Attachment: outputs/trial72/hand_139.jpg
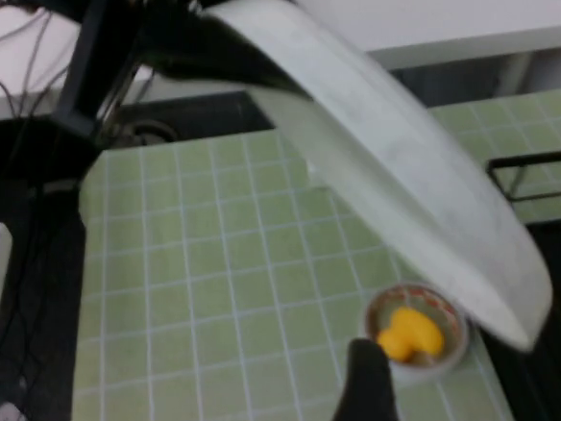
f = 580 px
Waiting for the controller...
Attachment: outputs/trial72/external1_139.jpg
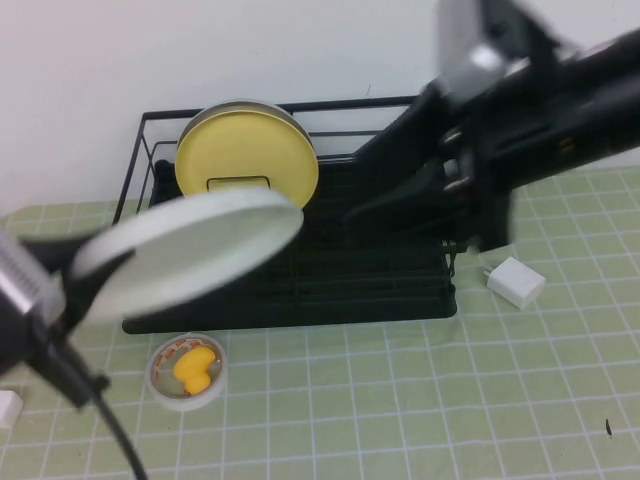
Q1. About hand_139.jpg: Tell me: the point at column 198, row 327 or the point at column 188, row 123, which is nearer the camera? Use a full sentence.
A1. Measured from the camera, the closer of the point at column 198, row 327 and the point at column 188, row 123 is the point at column 198, row 327.

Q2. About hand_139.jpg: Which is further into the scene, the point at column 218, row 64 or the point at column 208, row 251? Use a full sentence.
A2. Depth comparison of the point at column 218, row 64 and the point at column 208, row 251: the farther is the point at column 208, row 251.

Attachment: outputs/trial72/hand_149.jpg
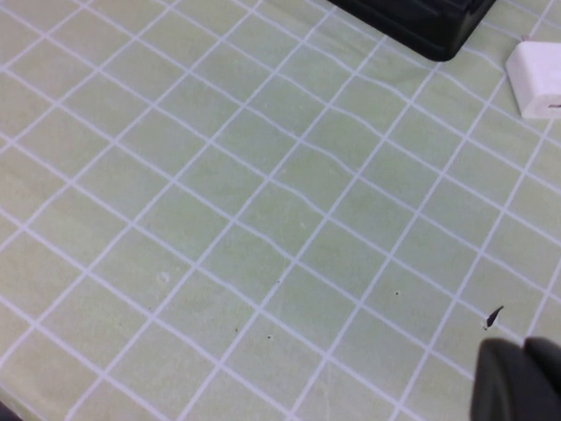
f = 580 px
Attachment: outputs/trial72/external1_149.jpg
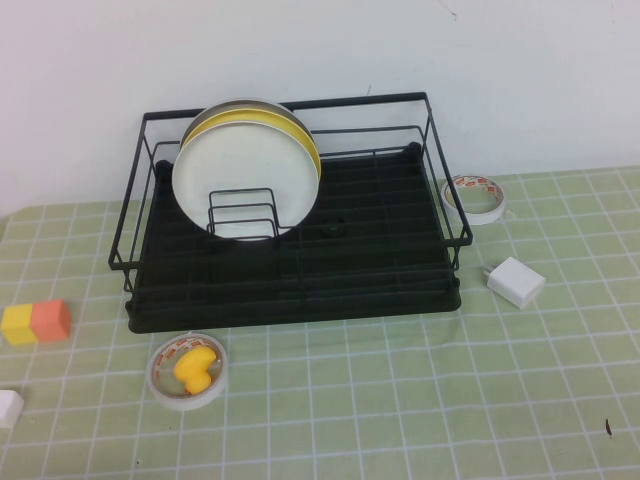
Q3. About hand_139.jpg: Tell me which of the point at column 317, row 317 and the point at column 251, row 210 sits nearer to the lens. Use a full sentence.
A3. Comparing the point at column 317, row 317 with the point at column 251, row 210, the nearer to the camera is the point at column 317, row 317.

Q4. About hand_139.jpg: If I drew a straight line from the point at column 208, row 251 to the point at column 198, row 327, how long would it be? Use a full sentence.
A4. A straight line from the point at column 208, row 251 to the point at column 198, row 327 would be 8.5 cm long.

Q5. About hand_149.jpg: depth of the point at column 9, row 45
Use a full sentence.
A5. By my estimate, the point at column 9, row 45 is 41.5 cm from the camera.

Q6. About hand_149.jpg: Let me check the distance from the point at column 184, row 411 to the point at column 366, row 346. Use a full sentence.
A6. The estimated distance from the point at column 366, row 346 to the point at column 184, row 411 is 11.2 cm.

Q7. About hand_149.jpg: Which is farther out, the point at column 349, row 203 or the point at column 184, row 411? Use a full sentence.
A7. When the point at column 349, row 203 and the point at column 184, row 411 are compared by camera distance, the farther is the point at column 349, row 203.

